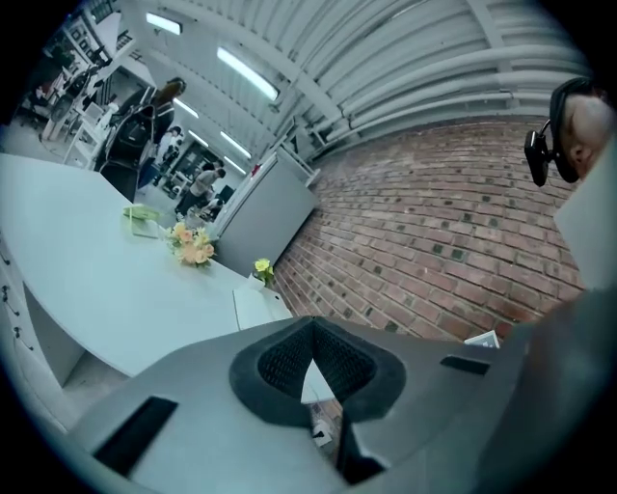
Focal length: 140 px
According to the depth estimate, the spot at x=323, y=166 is 1.98 m from the camera.
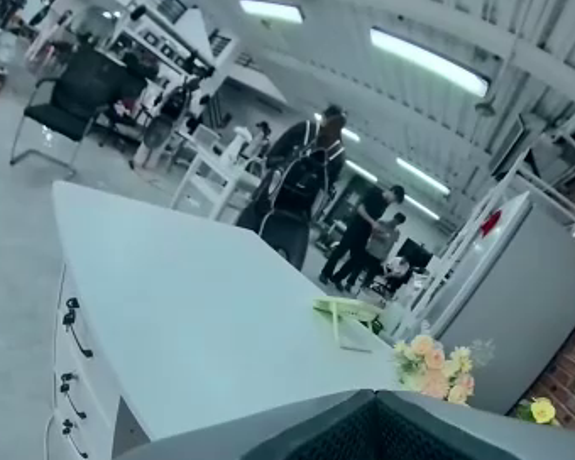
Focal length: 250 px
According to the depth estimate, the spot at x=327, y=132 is 1.42 m from the camera.
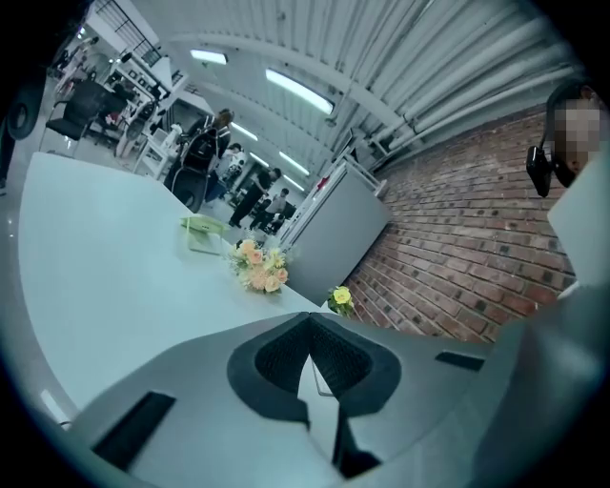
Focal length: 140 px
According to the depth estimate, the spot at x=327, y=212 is 0.97 m from the camera.
